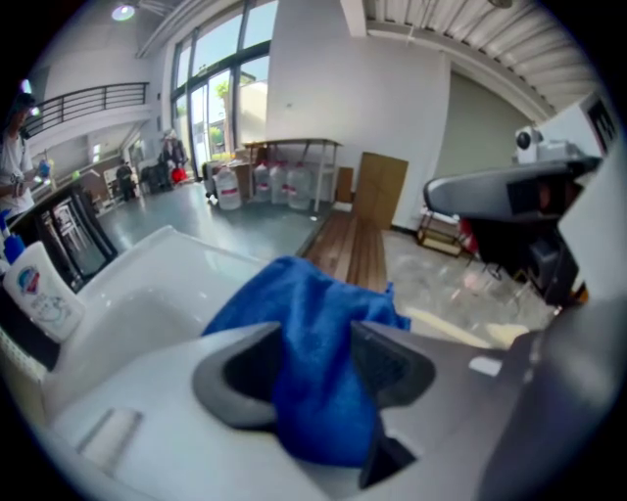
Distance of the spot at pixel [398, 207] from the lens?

~1.86 m

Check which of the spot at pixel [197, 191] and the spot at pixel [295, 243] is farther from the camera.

the spot at pixel [197, 191]

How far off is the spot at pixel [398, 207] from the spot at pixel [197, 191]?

~3.55 m

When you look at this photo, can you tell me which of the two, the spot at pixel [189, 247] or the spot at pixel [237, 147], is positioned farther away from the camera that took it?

the spot at pixel [237, 147]

